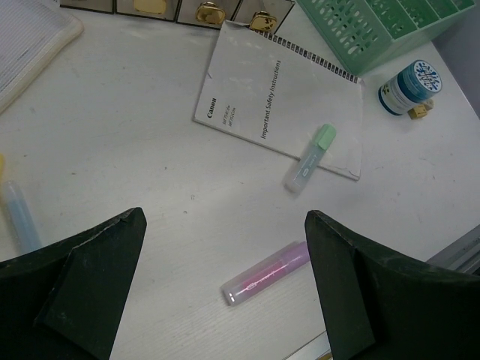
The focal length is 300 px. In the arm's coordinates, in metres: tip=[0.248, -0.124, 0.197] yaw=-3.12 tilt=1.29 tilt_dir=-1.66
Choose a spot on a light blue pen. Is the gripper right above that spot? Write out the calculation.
Light blue pen: pixel (18, 214)
Spot straight below the gripper: (165, 260)
Offset right in the picture ≈ -0.138 m
Offset up in the picture ≈ 0.032 m
Picture right, in the arm's axes = (cos(yaw), sin(yaw)) = (cos(-3.12), sin(-3.12)) = (-1.000, -0.022)
Picture up, in the arm's axes = (-sin(yaw), cos(yaw)) = (0.022, -1.000)
Move = offset right * picture right + offset up * picture up = -0.138 * (-1.000, -0.022) + 0.032 * (0.022, -1.000) = (0.139, -0.029) m
New position = tip + move = (0.248, -0.124) + (0.139, -0.029) = (0.387, -0.153) m
Length of the move = sqrt(0.139^2 + (-0.029)^2) = 0.142 m
Lined up (within 0.02 m)? 0.142 >= 0.02, so no
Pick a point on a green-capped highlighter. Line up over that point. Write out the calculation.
Green-capped highlighter: pixel (310, 155)
Spot straight below the gripper: (165, 260)
Offset right in the picture ≈ 0.176 m
Offset up in the picture ≈ 0.144 m
Picture right, in the arm's axes = (cos(yaw), sin(yaw)) = (cos(-3.12), sin(-3.12)) = (-1.000, -0.022)
Picture up, in the arm's axes = (-sin(yaw), cos(yaw)) = (0.022, -1.000)
Move = offset right * picture right + offset up * picture up = 0.176 * (-1.000, -0.022) + 0.144 * (0.022, -1.000) = (-0.173, -0.148) m
New position = tip + move = (0.248, -0.124) + (-0.173, -0.148) = (0.075, -0.272) m
Length of the move = sqrt((-0.173)^2 + (-0.148)^2) = 0.228 m
Lined up before moving (within 0.02 m)? 0.228 >= 0.02, so no
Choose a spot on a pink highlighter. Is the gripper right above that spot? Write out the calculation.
Pink highlighter: pixel (268, 273)
Spot straight below the gripper: (165, 260)
Offset right in the picture ≈ 0.112 m
Offset up in the picture ≈ -0.009 m
Picture right, in the arm's axes = (cos(yaw), sin(yaw)) = (cos(-3.12), sin(-3.12)) = (-1.000, -0.022)
Picture up, in the arm's axes = (-sin(yaw), cos(yaw)) = (0.022, -1.000)
Move = offset right * picture right + offset up * picture up = 0.112 * (-1.000, -0.022) + (-0.009) * (0.022, -1.000) = (-0.112, 0.007) m
New position = tip + move = (0.248, -0.124) + (-0.112, 0.007) = (0.136, -0.117) m
Length of the move = sqrt((-0.112)^2 + 0.007^2) = 0.112 m
Lined up (within 0.02 m)? 0.112 >= 0.02, so no
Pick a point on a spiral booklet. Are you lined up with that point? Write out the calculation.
Spiral booklet: pixel (277, 97)
Spot straight below the gripper: (165, 260)
Offset right in the picture ≈ 0.135 m
Offset up in the picture ≈ 0.233 m
Picture right, in the arm's axes = (cos(yaw), sin(yaw)) = (cos(-3.12), sin(-3.12)) = (-1.000, -0.022)
Picture up, in the arm's axes = (-sin(yaw), cos(yaw)) = (0.022, -1.000)
Move = offset right * picture right + offset up * picture up = 0.135 * (-1.000, -0.022) + 0.233 * (0.022, -1.000) = (-0.130, -0.236) m
New position = tip + move = (0.248, -0.124) + (-0.130, -0.236) = (0.118, -0.360) m
Length of the move = sqrt((-0.130)^2 + (-0.236)^2) = 0.269 m
Lined up (within 0.02 m)? 0.269 >= 0.02, so no
